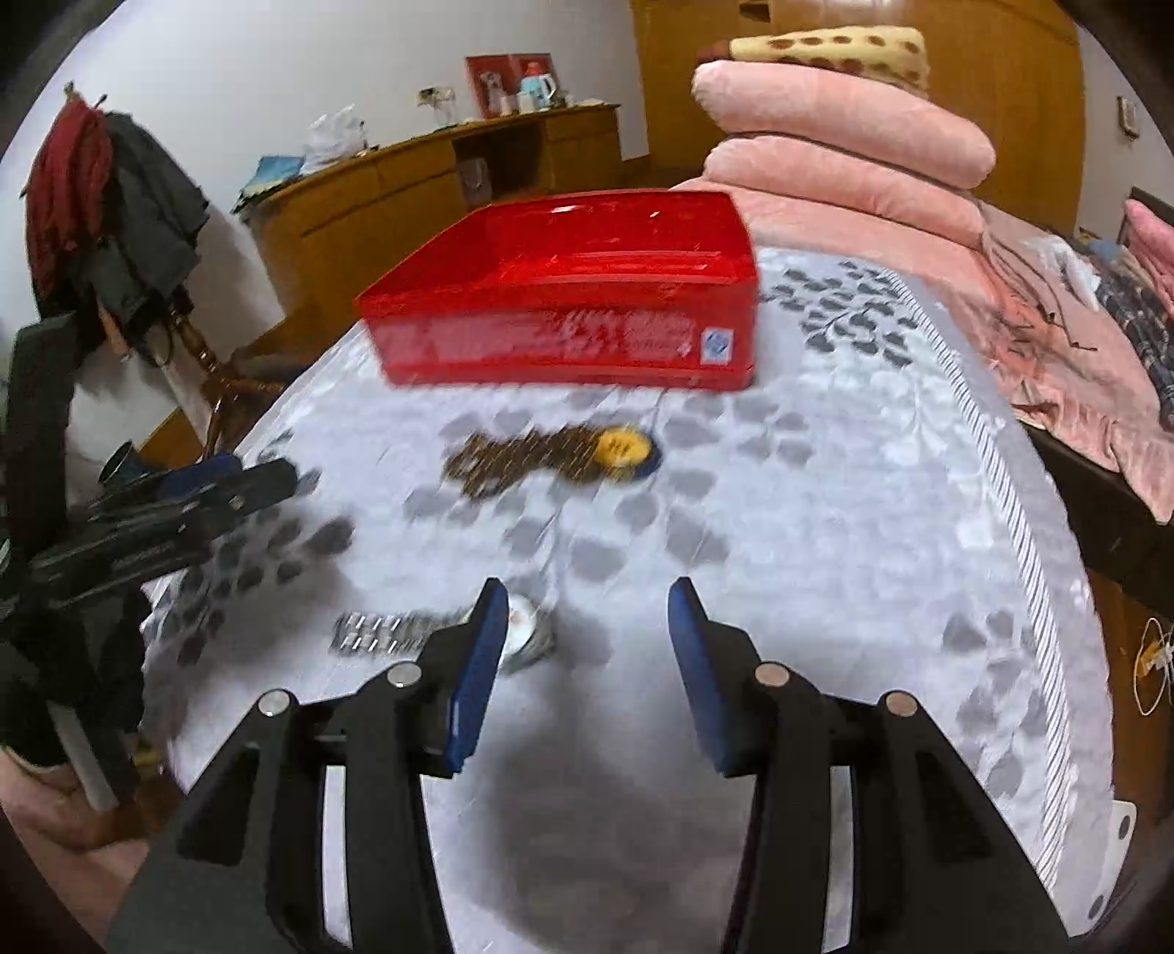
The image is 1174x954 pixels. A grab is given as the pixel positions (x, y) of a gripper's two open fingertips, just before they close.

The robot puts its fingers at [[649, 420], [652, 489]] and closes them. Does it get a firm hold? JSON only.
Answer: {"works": false, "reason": "slips"}

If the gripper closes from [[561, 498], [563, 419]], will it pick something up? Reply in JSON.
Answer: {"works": true}

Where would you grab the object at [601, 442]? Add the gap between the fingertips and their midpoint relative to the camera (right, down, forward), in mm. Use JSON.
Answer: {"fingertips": [[560, 489], [566, 423]], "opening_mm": 45, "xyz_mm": [-12, -13, 217]}

